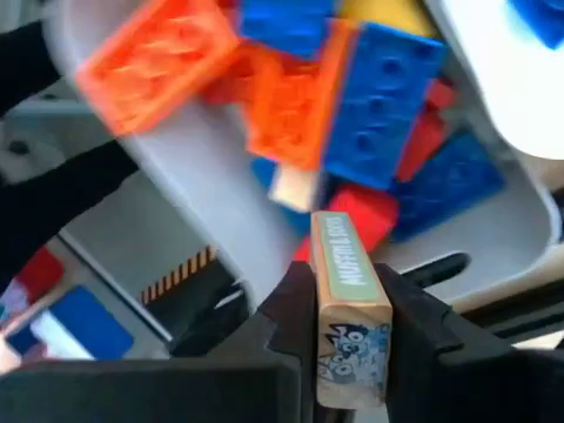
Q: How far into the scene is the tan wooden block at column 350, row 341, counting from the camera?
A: Somewhere near 8.0 centimeters.
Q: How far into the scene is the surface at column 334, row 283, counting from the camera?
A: Somewhere near 8.6 centimeters.
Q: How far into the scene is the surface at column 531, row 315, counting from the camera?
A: Somewhere near 21.6 centimeters.
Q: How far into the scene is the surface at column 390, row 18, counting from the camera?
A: Somewhere near 15.8 centimeters.
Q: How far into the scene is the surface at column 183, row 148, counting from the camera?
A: Somewhere near 19.6 centimeters.
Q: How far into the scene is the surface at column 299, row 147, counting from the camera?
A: Somewhere near 17.8 centimeters.
